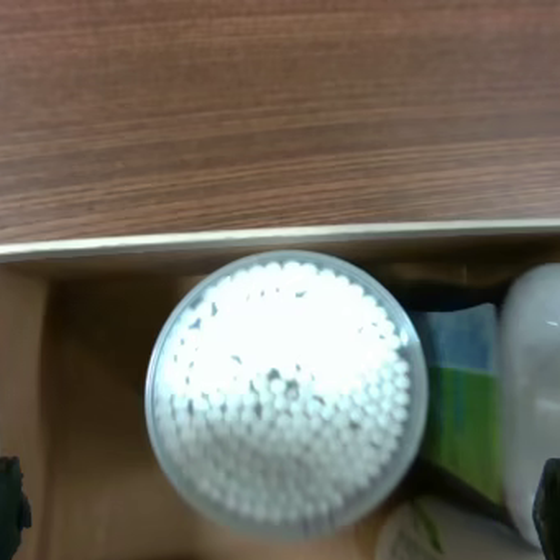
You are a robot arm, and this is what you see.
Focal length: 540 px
Input: Which direction and how far sideways to align the fingertips with the box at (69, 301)?
Output: left by 8.6 cm
Input: How far ahead of the fingertips, along the approach axis, is the box?
Output: 12.2 cm
